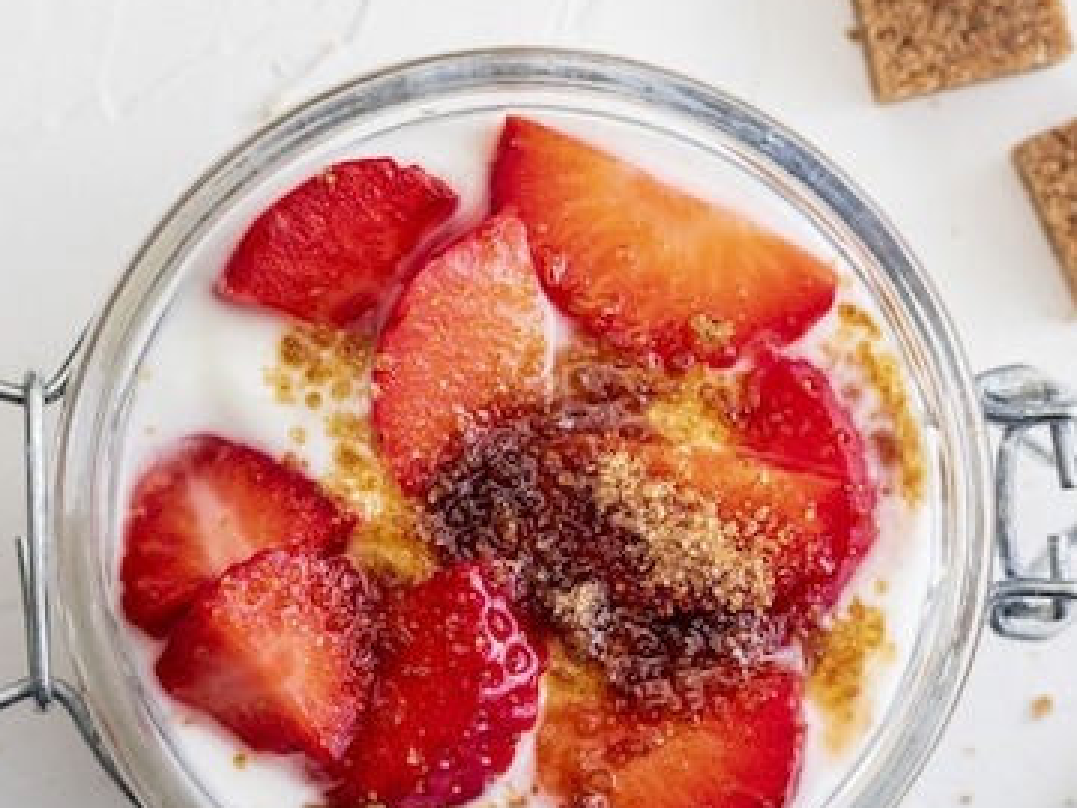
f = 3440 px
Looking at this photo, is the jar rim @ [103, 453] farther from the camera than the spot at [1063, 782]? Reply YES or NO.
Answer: NO
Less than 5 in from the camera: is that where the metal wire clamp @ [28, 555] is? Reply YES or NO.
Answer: NO
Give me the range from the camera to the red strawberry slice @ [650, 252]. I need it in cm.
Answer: 32.0 cm
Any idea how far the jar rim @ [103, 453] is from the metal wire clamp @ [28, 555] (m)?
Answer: 0.012 m
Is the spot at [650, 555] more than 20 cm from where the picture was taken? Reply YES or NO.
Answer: YES
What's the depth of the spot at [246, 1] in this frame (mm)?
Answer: 365 mm
